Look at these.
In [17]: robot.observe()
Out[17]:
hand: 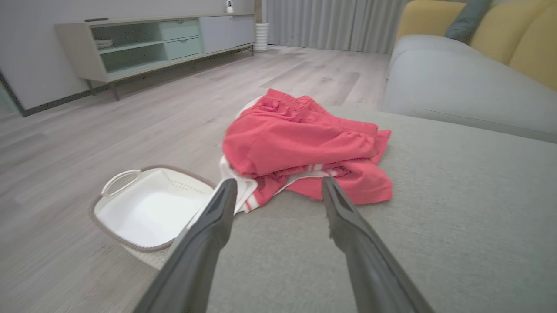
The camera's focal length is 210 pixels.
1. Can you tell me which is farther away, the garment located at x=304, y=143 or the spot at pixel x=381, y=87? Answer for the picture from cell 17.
spot at pixel x=381, y=87
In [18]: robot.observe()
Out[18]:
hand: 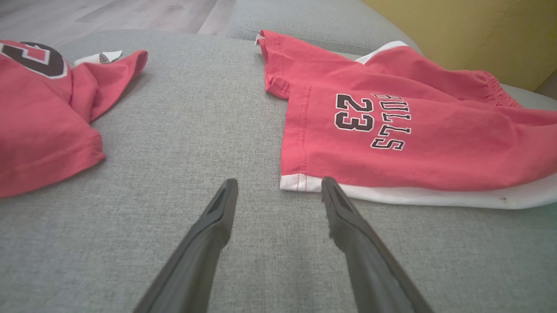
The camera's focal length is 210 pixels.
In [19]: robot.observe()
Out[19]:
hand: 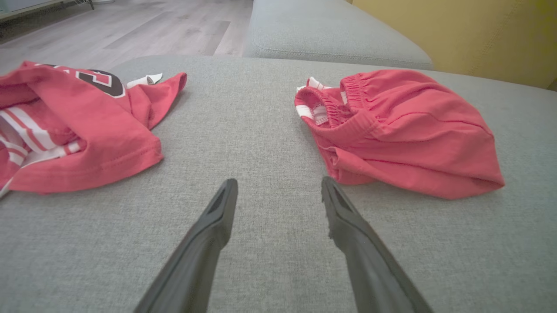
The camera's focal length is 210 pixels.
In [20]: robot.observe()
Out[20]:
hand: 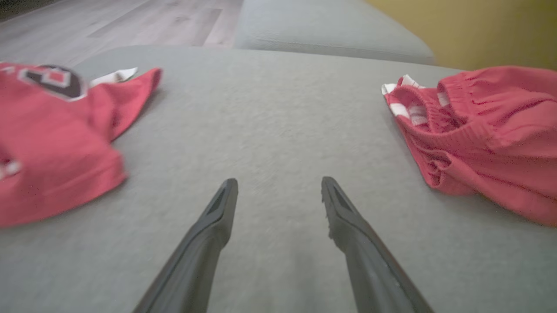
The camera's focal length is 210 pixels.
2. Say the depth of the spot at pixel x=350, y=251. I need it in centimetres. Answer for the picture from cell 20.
7.6
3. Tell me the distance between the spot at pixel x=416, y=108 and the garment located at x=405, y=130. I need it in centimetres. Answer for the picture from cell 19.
2.5
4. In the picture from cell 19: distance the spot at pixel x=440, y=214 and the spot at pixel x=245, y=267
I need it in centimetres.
15.7
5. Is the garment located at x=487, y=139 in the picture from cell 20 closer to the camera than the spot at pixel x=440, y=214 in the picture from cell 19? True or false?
true
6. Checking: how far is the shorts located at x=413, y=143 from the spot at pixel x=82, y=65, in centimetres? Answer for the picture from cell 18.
28.9
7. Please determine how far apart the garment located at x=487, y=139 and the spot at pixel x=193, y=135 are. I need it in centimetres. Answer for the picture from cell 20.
22.0
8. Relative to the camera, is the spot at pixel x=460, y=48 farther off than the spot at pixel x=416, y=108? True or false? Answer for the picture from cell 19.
true
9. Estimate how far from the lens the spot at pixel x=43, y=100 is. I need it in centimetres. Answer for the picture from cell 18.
12.9
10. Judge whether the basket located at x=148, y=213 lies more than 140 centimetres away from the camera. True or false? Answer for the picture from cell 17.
false
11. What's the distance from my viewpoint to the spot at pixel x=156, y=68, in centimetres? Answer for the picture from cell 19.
32.4
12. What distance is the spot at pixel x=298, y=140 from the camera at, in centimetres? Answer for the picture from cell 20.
18.6
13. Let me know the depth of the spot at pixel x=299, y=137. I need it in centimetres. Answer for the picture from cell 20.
18.9
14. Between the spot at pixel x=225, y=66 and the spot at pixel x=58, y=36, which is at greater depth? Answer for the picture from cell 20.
spot at pixel x=58, y=36
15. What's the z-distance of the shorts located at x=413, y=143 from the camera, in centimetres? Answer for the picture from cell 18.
17.1
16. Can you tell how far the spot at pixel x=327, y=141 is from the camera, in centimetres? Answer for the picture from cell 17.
24.6
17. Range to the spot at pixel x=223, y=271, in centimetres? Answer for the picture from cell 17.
19.7
